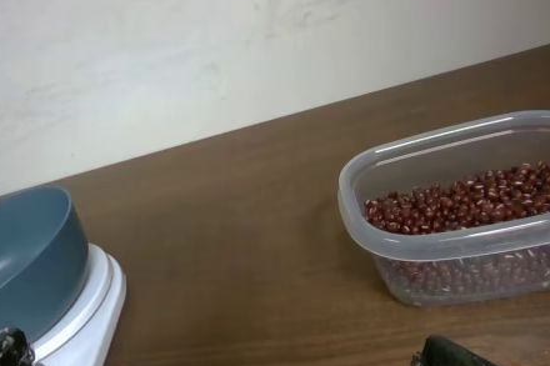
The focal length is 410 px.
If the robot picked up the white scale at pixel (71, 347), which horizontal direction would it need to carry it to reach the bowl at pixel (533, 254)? right
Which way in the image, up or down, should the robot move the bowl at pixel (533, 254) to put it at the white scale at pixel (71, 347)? down
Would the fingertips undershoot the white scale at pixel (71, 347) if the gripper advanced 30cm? no
